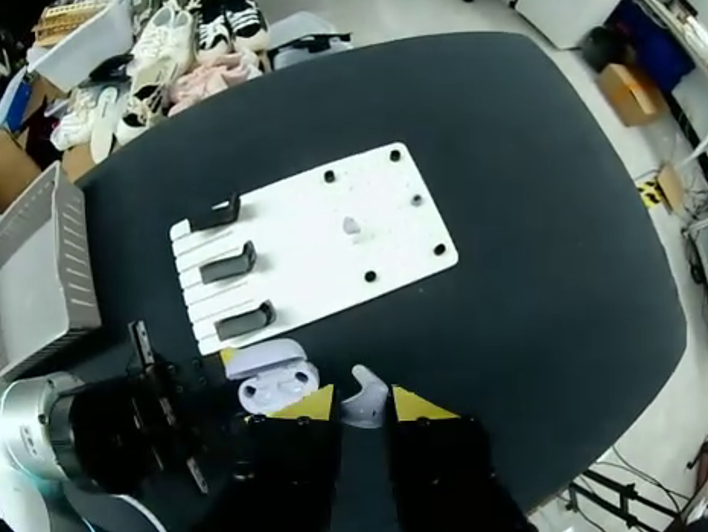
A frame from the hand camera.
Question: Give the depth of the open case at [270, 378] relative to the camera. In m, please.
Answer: About 0.177m.

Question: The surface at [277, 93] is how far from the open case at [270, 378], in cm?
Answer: Roughly 37.2cm in a straight line.

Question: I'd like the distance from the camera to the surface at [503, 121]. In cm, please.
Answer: It's 38.6cm away.

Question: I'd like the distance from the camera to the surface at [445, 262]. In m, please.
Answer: Roughly 0.337m.

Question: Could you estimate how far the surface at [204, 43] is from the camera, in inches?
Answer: 25.3in.

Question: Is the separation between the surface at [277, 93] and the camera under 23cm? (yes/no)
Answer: No.

